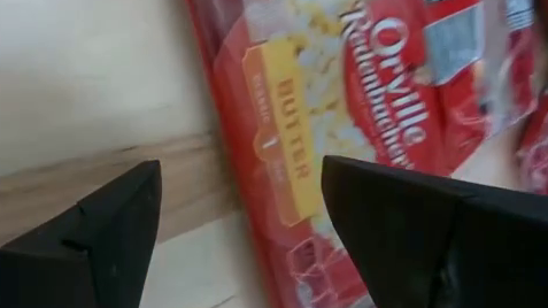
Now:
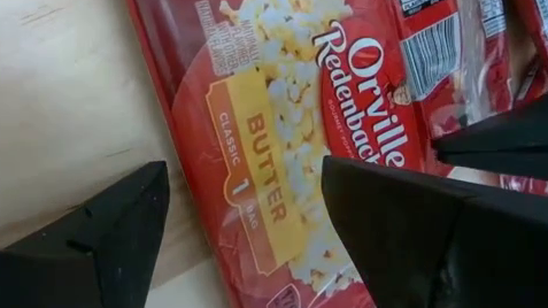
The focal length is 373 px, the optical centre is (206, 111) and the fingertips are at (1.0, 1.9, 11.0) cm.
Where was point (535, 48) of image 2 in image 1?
out of view
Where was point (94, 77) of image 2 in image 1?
[147, 37]
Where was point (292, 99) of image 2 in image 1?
[318, 69]
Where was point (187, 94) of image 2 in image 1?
[227, 56]
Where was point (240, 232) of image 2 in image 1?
[267, 185]
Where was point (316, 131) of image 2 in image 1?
[339, 101]
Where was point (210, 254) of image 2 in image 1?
[240, 205]
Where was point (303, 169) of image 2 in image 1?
[327, 134]
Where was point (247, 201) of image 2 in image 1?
[275, 157]
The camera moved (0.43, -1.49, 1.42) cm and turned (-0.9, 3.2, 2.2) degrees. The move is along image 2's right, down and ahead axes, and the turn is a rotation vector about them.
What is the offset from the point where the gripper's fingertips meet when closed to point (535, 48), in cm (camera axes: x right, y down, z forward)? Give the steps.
In image 1: out of view, so can't triangulate
Depth: about 24.4 cm
Right of the camera: about 21.9 cm
Down from the camera: about -4.1 cm
From the fingertips = (right, down, depth) - fingertips = (21.9, -4.1, 24.4) - (1.0, 1.9, 11.0) = (20.9, -6.0, 13.4) cm
If I closed now, would that point be between the fingertips? no
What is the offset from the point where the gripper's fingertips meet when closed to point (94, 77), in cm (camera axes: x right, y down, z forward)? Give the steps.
In image 1: (147, 37)
Lens distortion: small
Without the rotation = (147, 37) rotated by (0.9, -3.2, -2.2) degrees = (122, 33)
Disparity in y = 33 - 77 = -44 px
Pixels from centre = 33 - 111 = -78 px
Depth = (focal length * move down - pixels from centre * move ahead) / disparity = (373 * (-1.49) - (-78) * 1.42) / (-44) = (-555.77 - (-110.76)) / (-44) = -445.01 / (-44) = 10.1 cm
Right of the camera = (x - centre x) * depth / focal length = (94 - 206) * 10.1 / 373 = -3.0 cm
Down from the camera = (y - centre y) * depth / focal length = (77 - 111) * 10.1 / 373 = -0.9 cm
From the fingertips = (right, down, depth) - fingertips = (-3.0, -0.9, 10.1) - (1.0, 1.9, 11.0) = (-4.0, -2.8, -0.9) cm
If I closed now, would that point be between the fingertips? no
